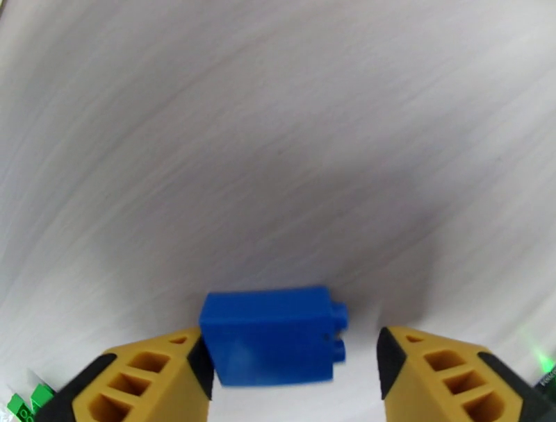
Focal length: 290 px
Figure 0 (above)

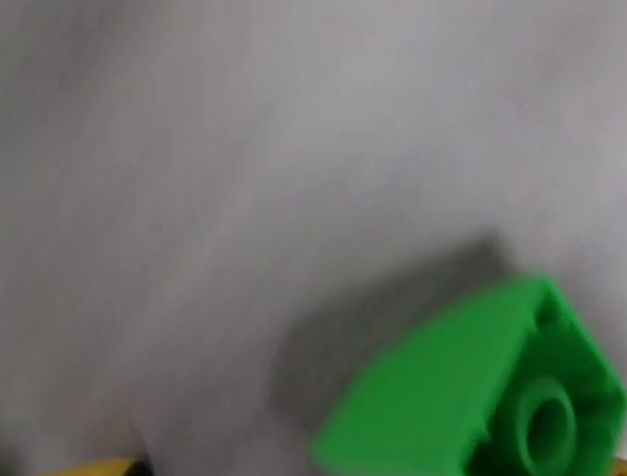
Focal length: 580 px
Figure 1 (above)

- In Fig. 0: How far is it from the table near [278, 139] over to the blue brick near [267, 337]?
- 53 millimeters
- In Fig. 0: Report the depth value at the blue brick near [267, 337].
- 74 millimeters
